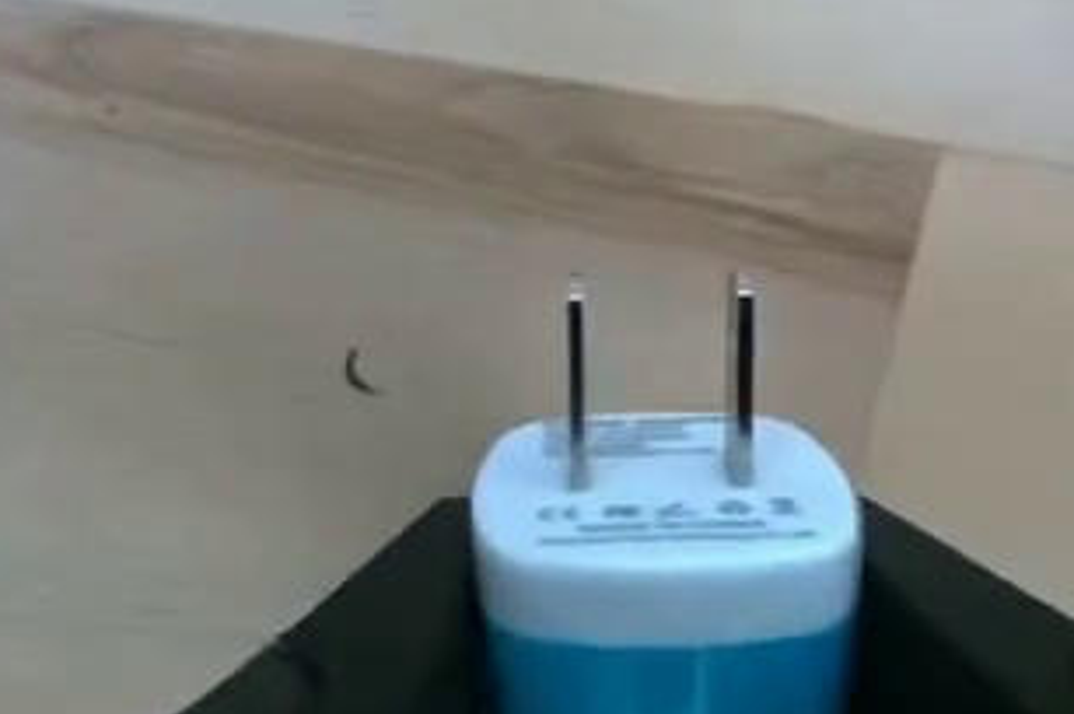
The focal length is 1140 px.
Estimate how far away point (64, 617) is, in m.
0.107
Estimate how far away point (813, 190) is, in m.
0.099
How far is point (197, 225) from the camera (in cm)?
9.7
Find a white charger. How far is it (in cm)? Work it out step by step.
Location: (666, 523)
Edges: (484, 609), (851, 609)
Apparent span = 851 - 484 = 367 px
Real span ~ 2.8 cm
Distance = focal length * real span / apparent span = 1140 * 2.8 / 367 = 8.7 cm
